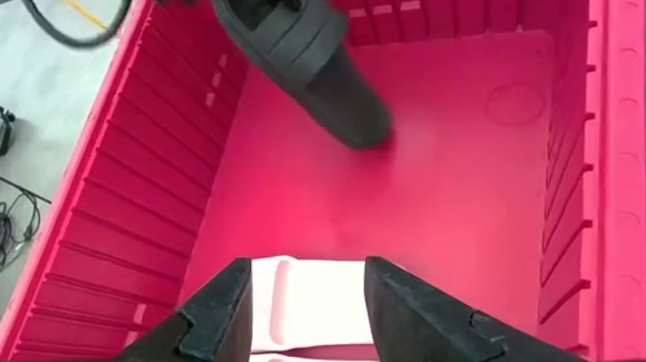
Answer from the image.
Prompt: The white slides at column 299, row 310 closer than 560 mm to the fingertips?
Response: yes

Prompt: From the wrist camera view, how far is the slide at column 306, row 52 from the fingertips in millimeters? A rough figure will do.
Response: 310

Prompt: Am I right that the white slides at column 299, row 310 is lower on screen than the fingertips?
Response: yes

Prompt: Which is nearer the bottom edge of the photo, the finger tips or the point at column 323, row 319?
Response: the point at column 323, row 319

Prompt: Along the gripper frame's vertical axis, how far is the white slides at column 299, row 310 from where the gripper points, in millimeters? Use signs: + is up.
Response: -200

